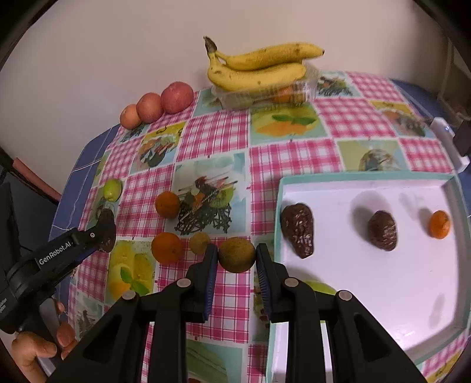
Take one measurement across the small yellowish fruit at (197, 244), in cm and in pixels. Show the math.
Real size ≈ 2.8 cm
Edge pixels: (192, 252), (206, 233)
Apparent size = √((206 − 192)² + (252 − 233)²) = 24 px
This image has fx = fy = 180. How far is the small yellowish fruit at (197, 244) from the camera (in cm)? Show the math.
Distance from the camera = focal length × real size ÷ apparent size = 180 × 2.8 ÷ 24 = 21.0 cm
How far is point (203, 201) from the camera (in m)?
0.244
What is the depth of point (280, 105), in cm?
27.9
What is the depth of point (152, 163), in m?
0.310
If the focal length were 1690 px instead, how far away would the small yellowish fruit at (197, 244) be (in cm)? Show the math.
Distance from the camera = focal length × real size ÷ apparent size = 1690 × 2.8 ÷ 24 = 197.2 cm
